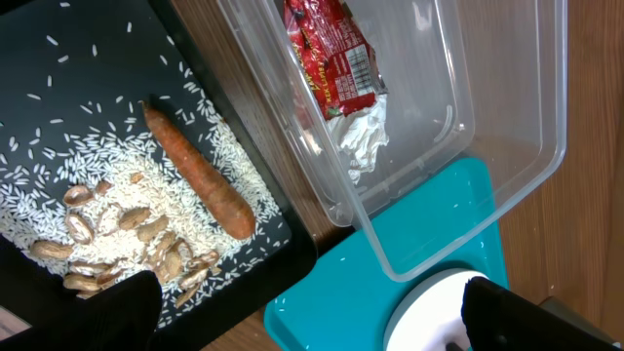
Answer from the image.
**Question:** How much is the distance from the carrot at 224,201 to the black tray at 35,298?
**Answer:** Roughly 0.150 m

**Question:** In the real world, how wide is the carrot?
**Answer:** Roughly 0.021 m

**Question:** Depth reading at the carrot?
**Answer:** Roughly 0.244 m

